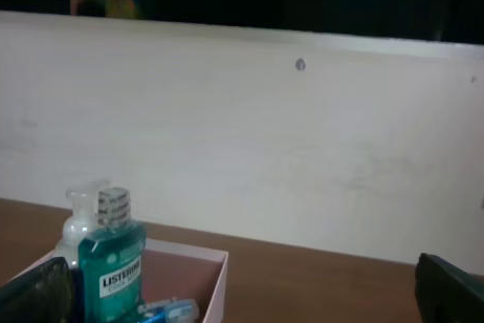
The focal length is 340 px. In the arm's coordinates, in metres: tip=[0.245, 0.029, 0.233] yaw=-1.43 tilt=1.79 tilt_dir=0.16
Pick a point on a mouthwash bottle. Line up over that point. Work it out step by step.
Mouthwash bottle: at (111, 246)
Going straight down, the gripper lands: below the image
Error right in the image ≈ -0.116 m
Error up in the image ≈ 0.225 m
Image right, in the arm's axes = (cos(yaw), sin(yaw)) = (cos(-1.43), sin(-1.43)) = (0.140, -0.990)
Image up, in the arm's axes = (-sin(yaw), cos(yaw)) = (0.990, 0.140)
Move = error right · image right + error up · image up = -0.116 · (0.140, -0.990) + 0.225 · (0.990, 0.140) = (0.207, 0.146) m
Target = tip + move = (0.245, 0.029) + (0.207, 0.146) = (0.452, 0.175) m
Length of the move = √(0.207² + 0.146²) = 0.253 m
Lined up to begin with (within 0.02 m)? 0.253 ≥ 0.02, so no
